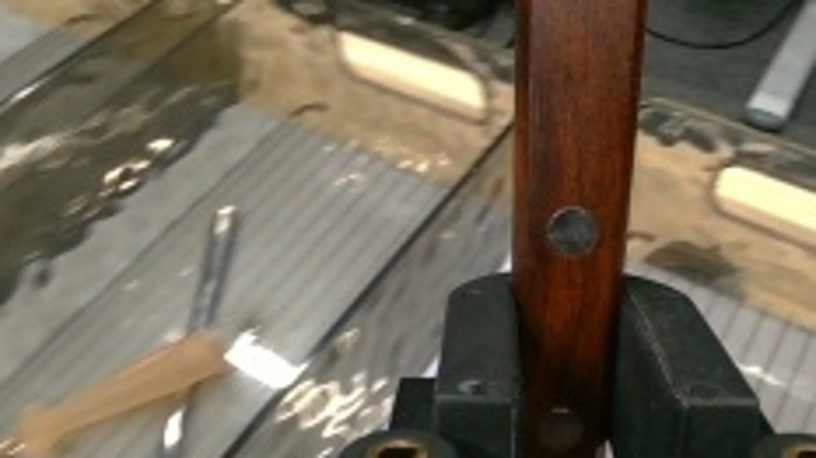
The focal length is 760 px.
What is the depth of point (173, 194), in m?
0.366
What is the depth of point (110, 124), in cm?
34.4
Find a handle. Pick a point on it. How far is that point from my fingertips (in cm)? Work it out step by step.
Where the fingertips would meet: pixel (546, 338), depth ≈ 11.2 cm
Handle: pixel (183, 361), depth ≈ 29.4 cm
Forward = object depth - fingertip depth = 29.4 - 11.2 = 18.2 cm
Right of the fingertips ≈ -12.6 cm
Down from the fingertips ≈ 2.3 cm
Total distance = √(forward² + right² + down²) = √(18.2² + (-12.6)² + 2.3²) = 22.3 cm
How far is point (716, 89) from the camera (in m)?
1.392
